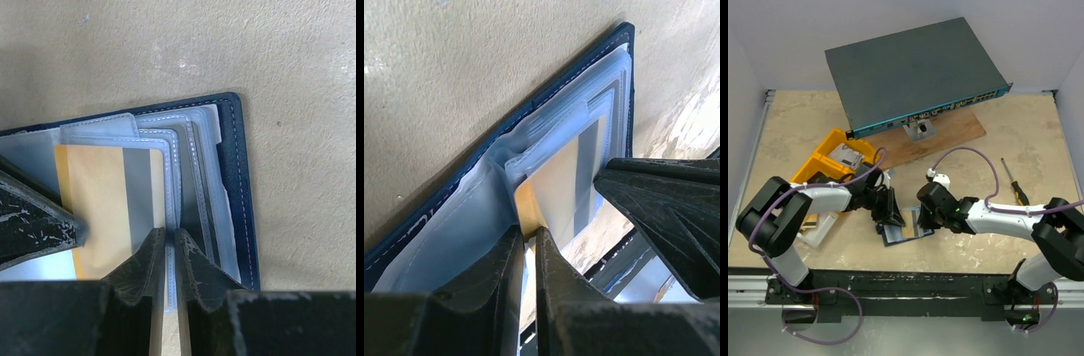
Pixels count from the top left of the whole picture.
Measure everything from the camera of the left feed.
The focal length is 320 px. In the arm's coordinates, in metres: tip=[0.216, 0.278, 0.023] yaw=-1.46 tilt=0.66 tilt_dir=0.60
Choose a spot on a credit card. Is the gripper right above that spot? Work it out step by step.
Credit card: at (103, 208)
Going straight down, the gripper lands at: (182, 226)
Gap right in the image ≈ -0.036 m
Gap up in the image ≈ 0.010 m
Image right, in the arm's axes = (cos(yaw), sin(yaw)) = (cos(-1.46), sin(-1.46)) = (0.111, -0.994)
Image up, in the arm's axes = (-sin(yaw), cos(yaw)) = (0.994, 0.111)
Move = gap right * image right + gap up * image up = -0.036 * (0.111, -0.994) + 0.010 * (0.994, 0.111) = (0.006, 0.037) m
New position = tip + move = (0.216, 0.278) + (0.006, 0.037) = (0.222, 0.315) m
Length of the move = sqrt(0.006^2 + 0.037^2) = 0.037 m
Lined up (within 0.02 m)? 0.037 >= 0.02, so no
